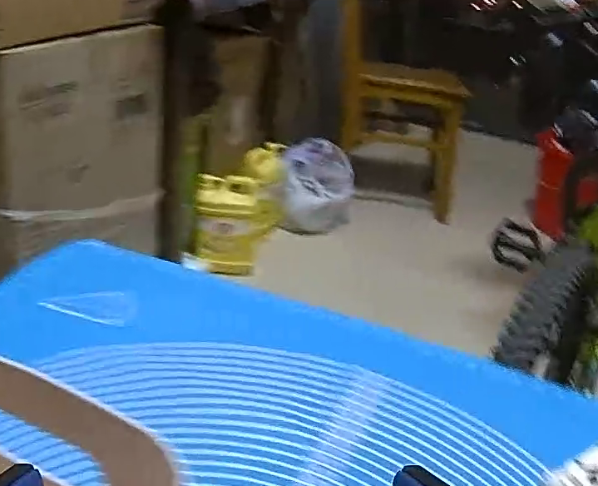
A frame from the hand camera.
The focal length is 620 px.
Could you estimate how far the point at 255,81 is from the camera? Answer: roughly 167.5 cm
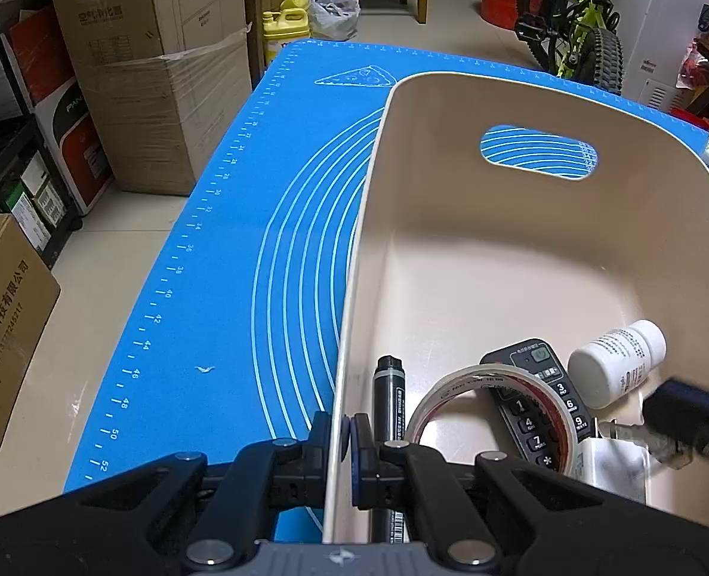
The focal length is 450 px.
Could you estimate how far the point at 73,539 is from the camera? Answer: roughly 5.1 cm
